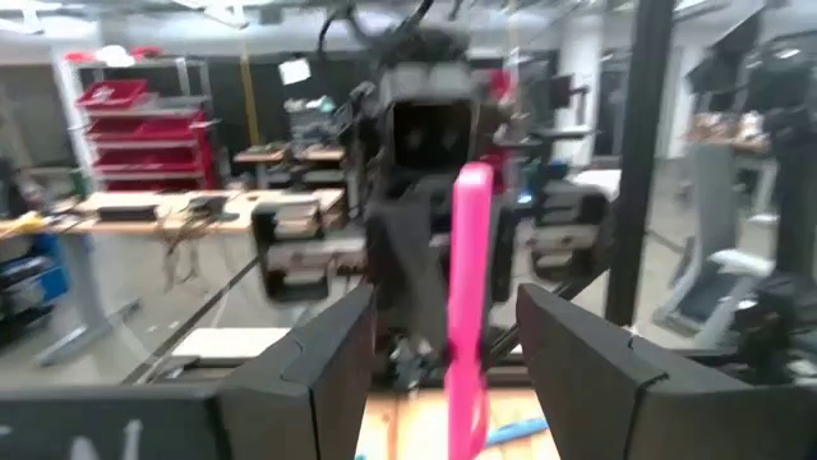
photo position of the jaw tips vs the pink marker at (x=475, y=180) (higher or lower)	lower
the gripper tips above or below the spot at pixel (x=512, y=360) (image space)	above
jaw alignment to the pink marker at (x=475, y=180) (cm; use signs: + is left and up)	(-0.7, 3.1)
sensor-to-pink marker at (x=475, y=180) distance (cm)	11.2
